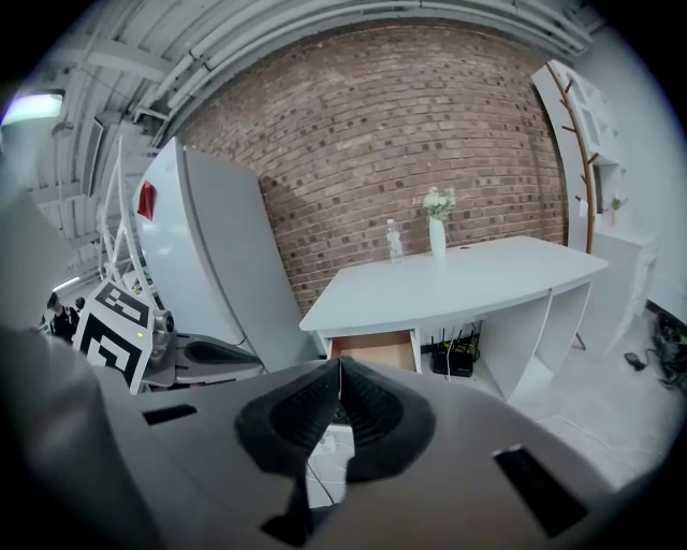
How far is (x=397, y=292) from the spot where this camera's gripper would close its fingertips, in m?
0.45

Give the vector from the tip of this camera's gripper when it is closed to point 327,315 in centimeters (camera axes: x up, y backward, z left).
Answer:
(-6.5, -38.3, 4.2)

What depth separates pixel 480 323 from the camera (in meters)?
0.83

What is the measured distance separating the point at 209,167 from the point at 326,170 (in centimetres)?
57.9

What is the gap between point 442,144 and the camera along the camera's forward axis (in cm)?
64.9

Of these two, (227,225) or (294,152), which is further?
(294,152)

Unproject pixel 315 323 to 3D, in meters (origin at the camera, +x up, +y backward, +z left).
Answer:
(-0.136, -0.455, 0.083)

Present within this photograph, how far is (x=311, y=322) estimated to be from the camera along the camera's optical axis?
1.531 ft

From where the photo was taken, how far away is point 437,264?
2.123ft

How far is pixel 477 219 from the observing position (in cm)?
75.1

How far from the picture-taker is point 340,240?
928 mm

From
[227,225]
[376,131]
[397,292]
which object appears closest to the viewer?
[397,292]

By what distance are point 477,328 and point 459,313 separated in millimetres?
802

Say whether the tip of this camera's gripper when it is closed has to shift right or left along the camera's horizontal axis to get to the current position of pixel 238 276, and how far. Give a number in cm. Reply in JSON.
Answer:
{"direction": "left", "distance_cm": 42.8}

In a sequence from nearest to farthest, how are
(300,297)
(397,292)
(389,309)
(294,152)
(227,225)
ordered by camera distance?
(389,309), (397,292), (227,225), (294,152), (300,297)

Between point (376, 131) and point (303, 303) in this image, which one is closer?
point (376, 131)

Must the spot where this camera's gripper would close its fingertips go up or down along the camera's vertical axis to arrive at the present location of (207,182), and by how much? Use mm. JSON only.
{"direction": "up", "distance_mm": 427}

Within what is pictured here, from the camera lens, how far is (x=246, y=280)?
646 mm

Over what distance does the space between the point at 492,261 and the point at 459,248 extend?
0.27 m

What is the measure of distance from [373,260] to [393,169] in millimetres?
520

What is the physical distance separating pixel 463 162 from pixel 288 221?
1.07 meters

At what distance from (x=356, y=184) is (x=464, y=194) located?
1.986 feet

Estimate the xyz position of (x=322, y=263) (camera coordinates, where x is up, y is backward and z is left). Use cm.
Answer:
(8.1, -99.6, 13.2)

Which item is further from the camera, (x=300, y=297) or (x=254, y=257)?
(x=300, y=297)

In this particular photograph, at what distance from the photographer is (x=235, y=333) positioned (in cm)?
52.6

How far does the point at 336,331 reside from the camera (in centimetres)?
47.5

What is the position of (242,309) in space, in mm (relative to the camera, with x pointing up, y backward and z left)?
(-134, -588, 412)
